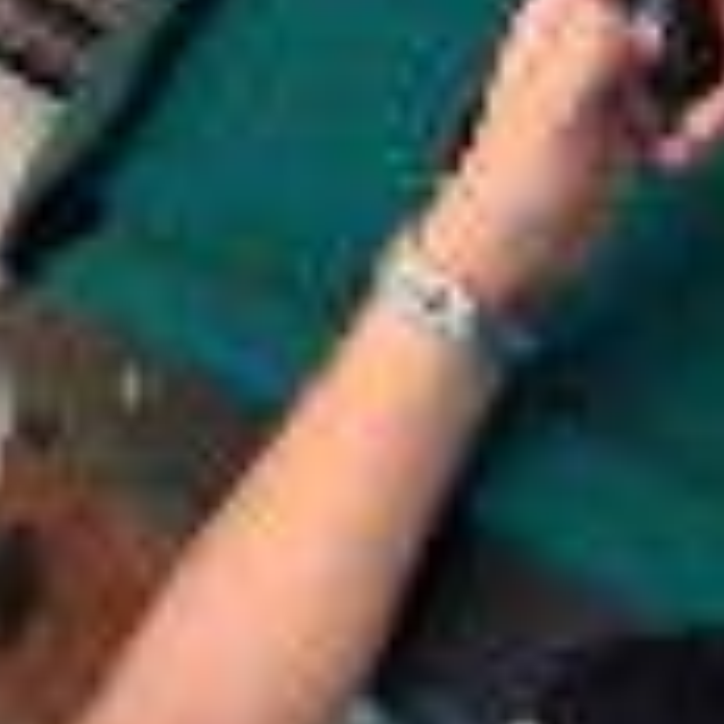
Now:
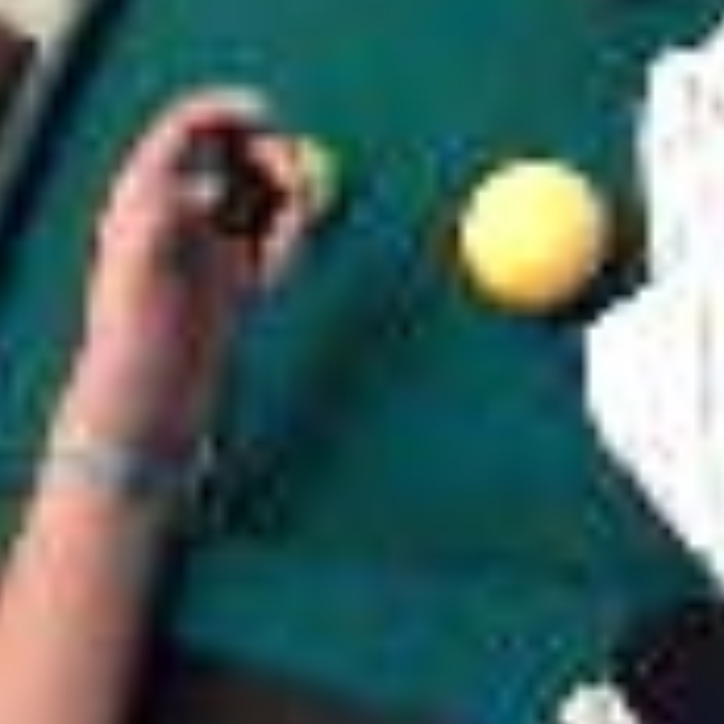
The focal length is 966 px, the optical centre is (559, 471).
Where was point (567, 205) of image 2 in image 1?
out of view
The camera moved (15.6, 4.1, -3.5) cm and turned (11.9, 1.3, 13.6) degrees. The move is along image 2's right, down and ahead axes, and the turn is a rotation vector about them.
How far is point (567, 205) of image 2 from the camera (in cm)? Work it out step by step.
In image 1: out of view, so can't triangulate
Depth by eye ≈ 37.2 cm
